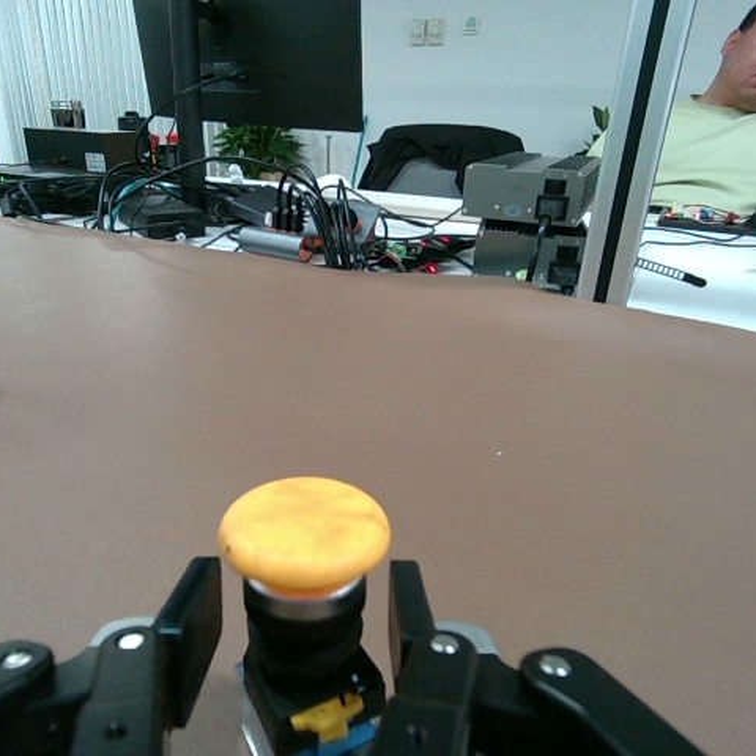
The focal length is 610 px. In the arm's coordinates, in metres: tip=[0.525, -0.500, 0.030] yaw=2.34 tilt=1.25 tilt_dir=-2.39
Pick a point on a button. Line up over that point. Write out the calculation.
Button: pixel (303, 536)
Spot straight below the gripper: (303, 615)
Error right in the picture ≈ 0.001 m
Error up in the picture ≈ -0.020 m (measured parallel to the ground, though from here the point appears above the landing spot)
Picture right, in the arm's axes = (cos(yaw), sin(yaw)) = (cos(2.34), sin(2.34)) = (-0.696, 0.718)
Picture up, in the arm's axes = (-sin(yaw), cos(yaw)) = (-0.718, -0.696)
Move = error right · picture right + error up · picture up = 0.001 · (-0.696, 0.718) + (-0.020) · (-0.718, -0.696) = (0.014, 0.015) m
Goal = tip + move = (0.525, -0.500) + (0.014, 0.015) = (0.539, -0.485) m
Distance to move = √(0.014² + 0.015²) = 0.021 m
Already lined up (within 0.02 m)? 0.021 ≥ 0.02, so no
